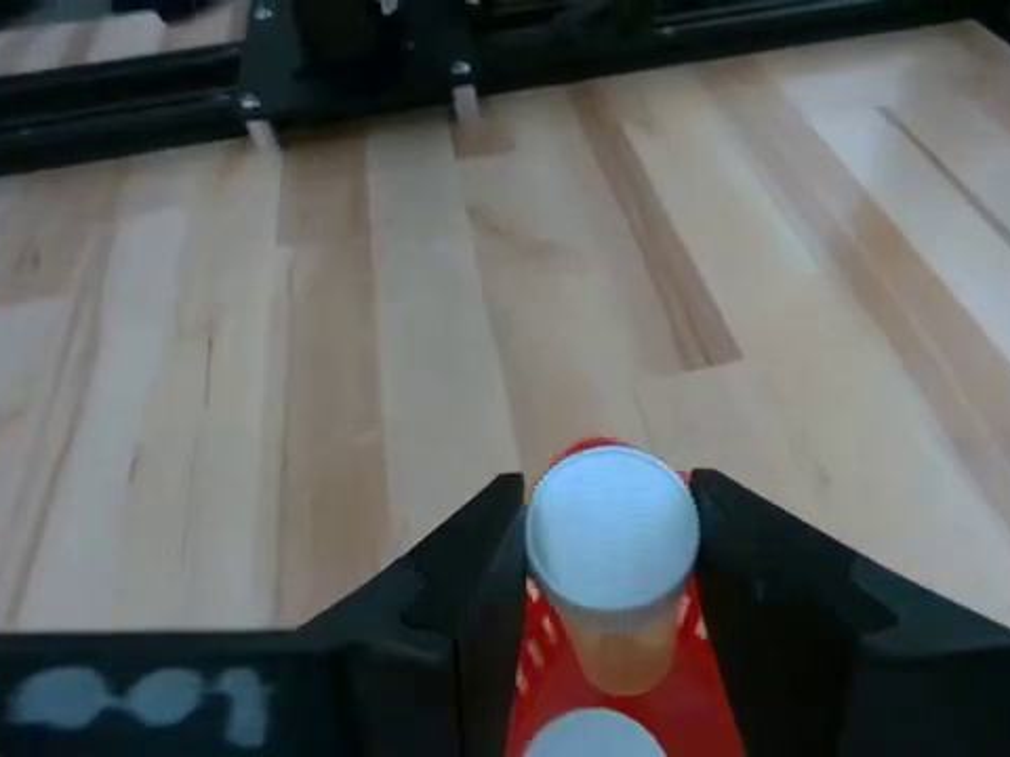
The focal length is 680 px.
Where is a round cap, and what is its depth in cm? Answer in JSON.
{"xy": [613, 518], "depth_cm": 9.0}
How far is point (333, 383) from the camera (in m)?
0.251
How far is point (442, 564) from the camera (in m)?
0.073
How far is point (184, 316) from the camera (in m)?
0.278
